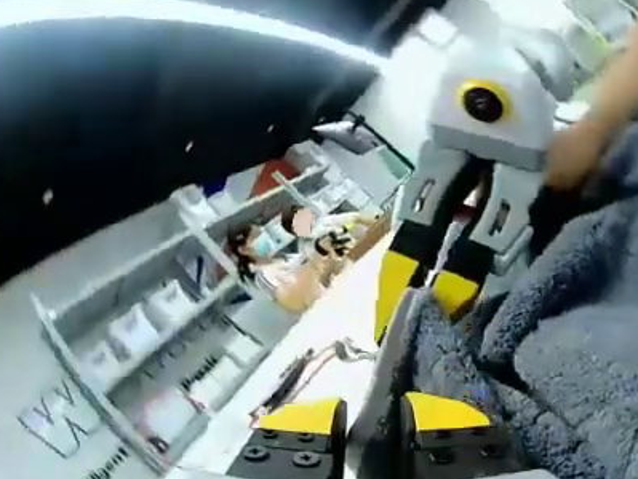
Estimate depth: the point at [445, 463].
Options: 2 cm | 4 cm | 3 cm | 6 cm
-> 6 cm
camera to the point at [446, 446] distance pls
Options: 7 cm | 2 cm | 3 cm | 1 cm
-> 7 cm
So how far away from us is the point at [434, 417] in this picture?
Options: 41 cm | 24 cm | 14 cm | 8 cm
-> 8 cm
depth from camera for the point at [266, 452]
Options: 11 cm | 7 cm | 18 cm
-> 7 cm
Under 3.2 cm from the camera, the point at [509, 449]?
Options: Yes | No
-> No
